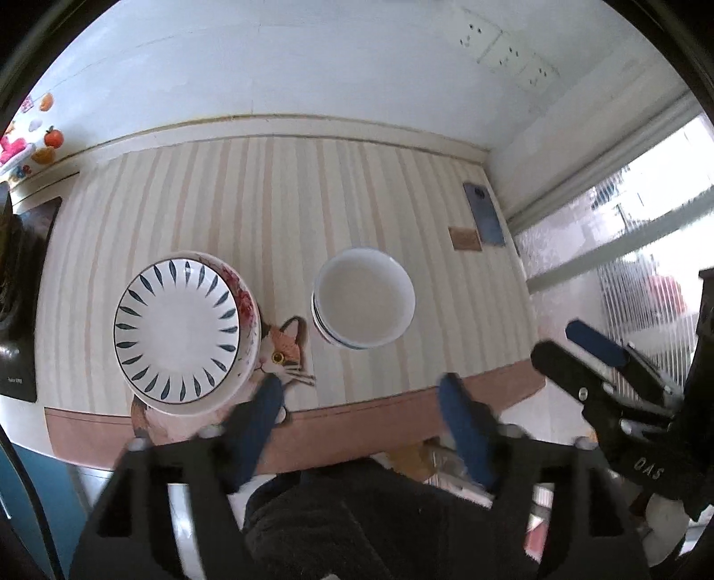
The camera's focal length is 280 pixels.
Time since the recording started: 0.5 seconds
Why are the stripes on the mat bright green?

They aren't green; they're beige and brownish-pink.

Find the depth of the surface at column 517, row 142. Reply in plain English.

I'd say 48.6 centimeters.

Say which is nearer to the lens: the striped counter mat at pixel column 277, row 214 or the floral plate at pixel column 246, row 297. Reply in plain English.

That would be the floral plate.

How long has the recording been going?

It has been going for 0.5 seconds.

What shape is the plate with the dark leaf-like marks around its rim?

It is round.

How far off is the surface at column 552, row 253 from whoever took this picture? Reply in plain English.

The surface at column 552, row 253 sits about 53.4 centimeters away.

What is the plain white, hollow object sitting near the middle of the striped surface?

It is a bowl.

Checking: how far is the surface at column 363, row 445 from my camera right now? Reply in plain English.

The camera is 34.6 centimeters from the surface at column 363, row 445.

